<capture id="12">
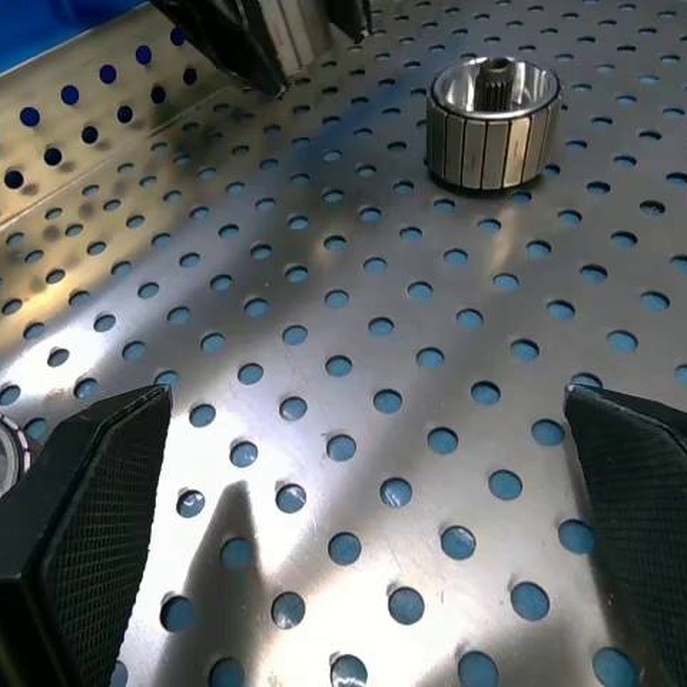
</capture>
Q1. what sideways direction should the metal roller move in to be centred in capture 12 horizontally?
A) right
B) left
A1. B

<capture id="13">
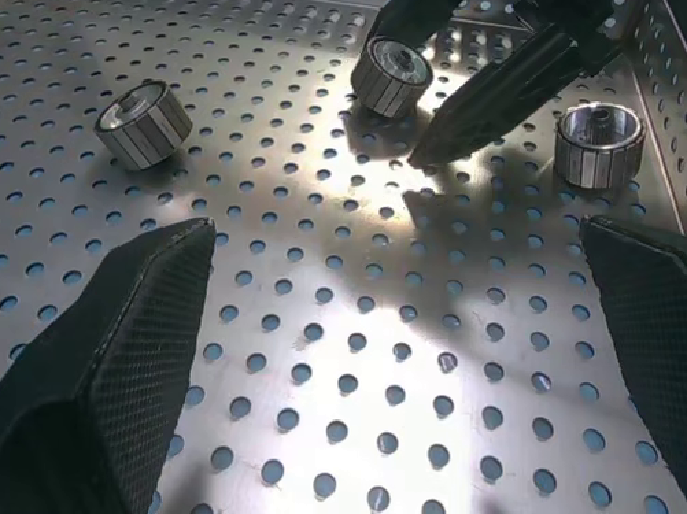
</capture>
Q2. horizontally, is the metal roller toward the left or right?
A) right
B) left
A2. B

